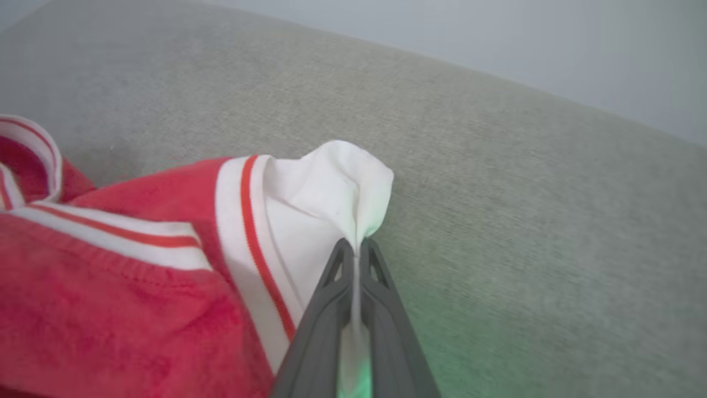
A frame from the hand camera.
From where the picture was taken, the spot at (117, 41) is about 0.26 metres away.
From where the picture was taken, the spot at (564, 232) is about 0.14 metres away.
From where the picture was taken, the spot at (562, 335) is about 0.12 metres away.
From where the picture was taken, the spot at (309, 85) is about 0.21 metres away.
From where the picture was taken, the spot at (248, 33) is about 0.25 metres away.
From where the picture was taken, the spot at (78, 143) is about 0.19 metres away.
